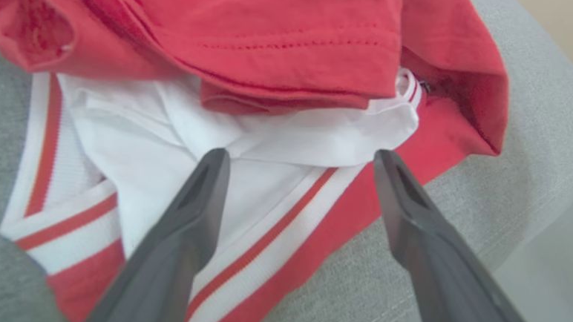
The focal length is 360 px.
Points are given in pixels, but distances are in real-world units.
What's the as-the-crow-flies distance from point (185, 217) to point (283, 223)?
4.7 centimetres
Would you say point (430, 251) or point (48, 189) is farther from the camera?
point (48, 189)
So is point (185, 217) further from the camera than 5 centimetres, would you say? (Y/N)
Y
Determine the distance from point (133, 294) to point (23, 202).
5.3 centimetres
In terms of distance from the camera, by what margin does point (283, 223) exceed point (133, 294)?
5.6 centimetres
